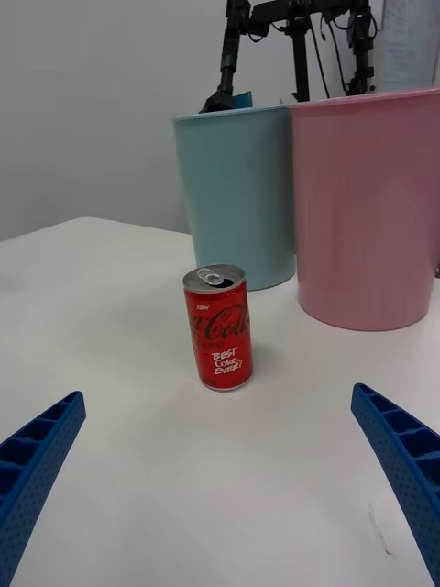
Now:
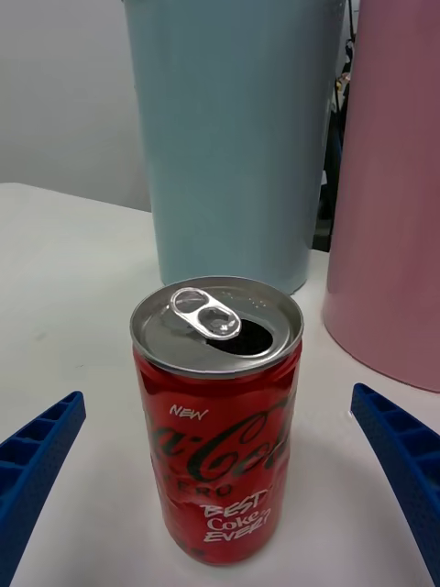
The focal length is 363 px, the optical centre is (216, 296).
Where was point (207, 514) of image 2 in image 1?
[214, 358]
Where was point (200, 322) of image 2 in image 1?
[208, 280]
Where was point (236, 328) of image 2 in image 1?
[221, 281]
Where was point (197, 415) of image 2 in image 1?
[206, 307]
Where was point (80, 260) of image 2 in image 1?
[146, 270]
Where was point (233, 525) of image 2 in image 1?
[225, 363]
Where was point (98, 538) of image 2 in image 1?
[170, 385]
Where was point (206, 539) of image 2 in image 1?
[215, 373]
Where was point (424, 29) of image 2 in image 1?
[309, 151]
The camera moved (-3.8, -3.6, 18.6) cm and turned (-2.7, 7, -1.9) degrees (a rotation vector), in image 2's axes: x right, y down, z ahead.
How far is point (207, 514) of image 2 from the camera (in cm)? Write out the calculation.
Match in image 1: (214, 358)
Lens distortion: small
Without the rotation = (214, 358) rotated by (2.7, -7, 1.9) degrees = (168, 340)
Disparity in y = 340 − 514 = -174 px
Pixels from centre = 340 − 296 = 44 px
Depth = (focal length × move down − pixels from centre × move ahead) / disparity = (363 × (-3.6) − 44 × 18.6) / (-174) = (-1306.8 − 818.4) / (-174) = -2125.2 / (-174) = 12.2 cm
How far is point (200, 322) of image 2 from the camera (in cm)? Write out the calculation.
Match in image 1: (208, 280)
Lens distortion: small
Without the rotation = (208, 280) rotated by (2.7, -7, 1.9) degrees = (164, 262)
Disparity in y = 262 − 322 = -60 px
Pixels from centre = 262 − 296 = -34 px
Depth = (focal length × move down − pixels from centre × move ahead) / disparity = (363 × (-3.6) − (-34) × 18.6) / (-60) = (-1306.8 − (-632.4)) / (-60) = -674.4 / (-60) = 11.2 cm
